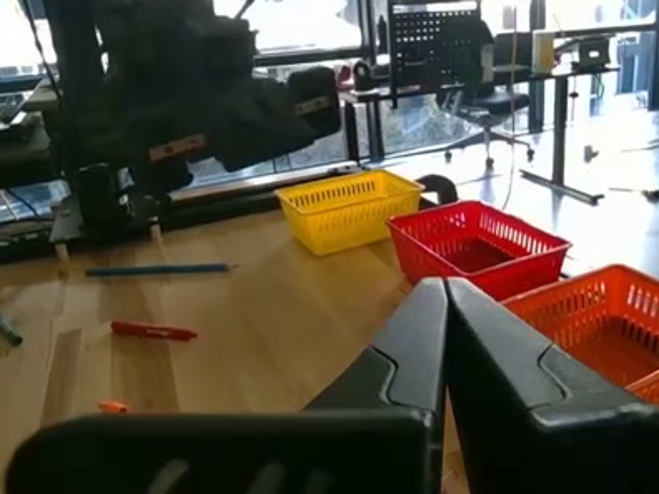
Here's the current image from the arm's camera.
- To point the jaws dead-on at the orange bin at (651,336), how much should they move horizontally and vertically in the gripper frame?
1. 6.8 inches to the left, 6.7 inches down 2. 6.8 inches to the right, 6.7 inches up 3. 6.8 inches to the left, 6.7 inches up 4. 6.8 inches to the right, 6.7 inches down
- 4.
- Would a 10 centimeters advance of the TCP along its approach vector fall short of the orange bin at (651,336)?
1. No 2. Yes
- 2.
